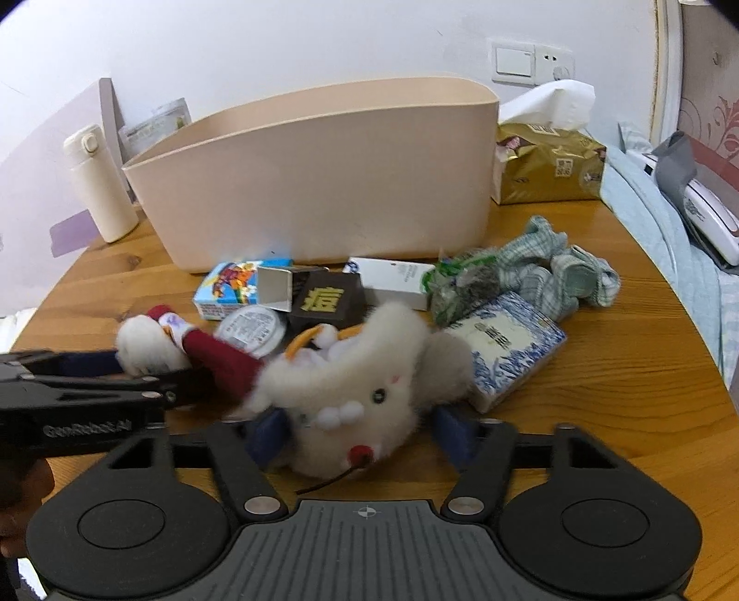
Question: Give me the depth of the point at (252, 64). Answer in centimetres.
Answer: 47.8 centimetres

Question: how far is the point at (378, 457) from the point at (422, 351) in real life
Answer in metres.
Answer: 0.045 metres

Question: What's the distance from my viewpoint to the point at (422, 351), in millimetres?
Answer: 129 millimetres

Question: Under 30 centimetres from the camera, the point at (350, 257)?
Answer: yes

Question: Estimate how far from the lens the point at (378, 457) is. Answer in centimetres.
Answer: 12.7 centimetres

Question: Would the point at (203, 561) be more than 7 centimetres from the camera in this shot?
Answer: no

